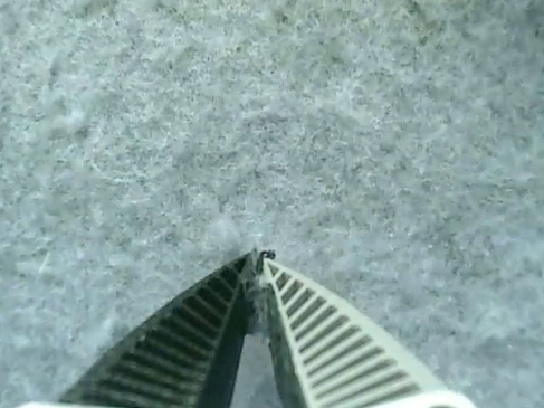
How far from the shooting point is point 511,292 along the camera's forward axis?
12.9 cm

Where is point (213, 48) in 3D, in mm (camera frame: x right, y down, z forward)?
(-16, -44, 143)

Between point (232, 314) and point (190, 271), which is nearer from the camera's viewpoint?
point (232, 314)

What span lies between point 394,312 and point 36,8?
13.4 cm

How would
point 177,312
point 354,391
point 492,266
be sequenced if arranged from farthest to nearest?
point 492,266 > point 177,312 > point 354,391

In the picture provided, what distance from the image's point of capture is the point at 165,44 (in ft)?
0.473

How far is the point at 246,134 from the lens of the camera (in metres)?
0.140

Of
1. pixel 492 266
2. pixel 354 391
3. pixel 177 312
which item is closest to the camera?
pixel 354 391

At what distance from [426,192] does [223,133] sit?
0.057 metres

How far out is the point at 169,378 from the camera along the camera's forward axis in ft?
0.292

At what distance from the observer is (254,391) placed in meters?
0.134

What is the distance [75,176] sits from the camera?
0.144 meters

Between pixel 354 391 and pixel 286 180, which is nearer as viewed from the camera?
pixel 354 391

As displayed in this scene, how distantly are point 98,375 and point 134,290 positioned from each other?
53 mm

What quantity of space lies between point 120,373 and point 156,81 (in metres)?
0.085

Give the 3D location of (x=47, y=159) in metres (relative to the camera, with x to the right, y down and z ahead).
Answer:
(-0.064, -0.013, 0.145)

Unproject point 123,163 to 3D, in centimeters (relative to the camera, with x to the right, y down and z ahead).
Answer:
(-4.2, -1.1, 14.3)

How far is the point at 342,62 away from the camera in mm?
138

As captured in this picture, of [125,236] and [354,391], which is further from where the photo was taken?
[125,236]

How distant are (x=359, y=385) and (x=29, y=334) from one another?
0.099m

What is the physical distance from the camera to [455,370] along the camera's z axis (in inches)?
5.07

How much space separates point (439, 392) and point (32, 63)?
0.137 metres

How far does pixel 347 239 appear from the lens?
0.135m
